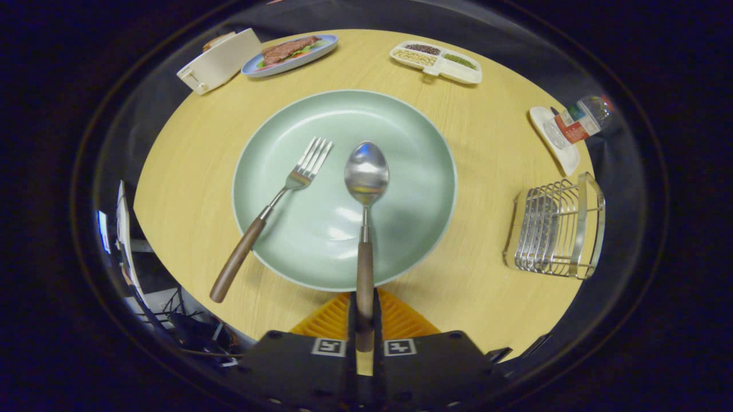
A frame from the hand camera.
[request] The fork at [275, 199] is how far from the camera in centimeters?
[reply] 14.3 cm
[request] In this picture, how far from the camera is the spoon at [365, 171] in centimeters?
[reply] 15.0 cm
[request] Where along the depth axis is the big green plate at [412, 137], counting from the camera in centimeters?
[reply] 16.3 cm
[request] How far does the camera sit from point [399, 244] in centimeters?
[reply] 14.9 cm
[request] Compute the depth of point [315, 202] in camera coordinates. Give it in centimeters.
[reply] 16.0 cm
